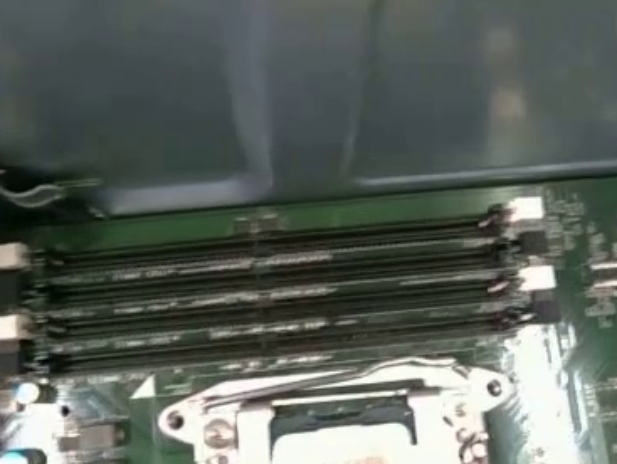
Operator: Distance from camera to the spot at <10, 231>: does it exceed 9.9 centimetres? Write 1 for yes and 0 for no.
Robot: 1
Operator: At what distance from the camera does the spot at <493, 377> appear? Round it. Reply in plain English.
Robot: The depth is 20 centimetres.
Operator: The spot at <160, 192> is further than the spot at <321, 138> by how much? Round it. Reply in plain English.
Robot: Around 3 centimetres deeper.
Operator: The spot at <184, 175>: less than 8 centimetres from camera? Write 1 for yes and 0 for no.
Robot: 0
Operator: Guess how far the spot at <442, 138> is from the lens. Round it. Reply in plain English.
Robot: Estimated at 18 centimetres.
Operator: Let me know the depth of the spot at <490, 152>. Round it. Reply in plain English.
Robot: It's roughly 19 centimetres from the lens.
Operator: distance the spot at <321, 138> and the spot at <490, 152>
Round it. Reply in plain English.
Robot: About 5 centimetres apart.
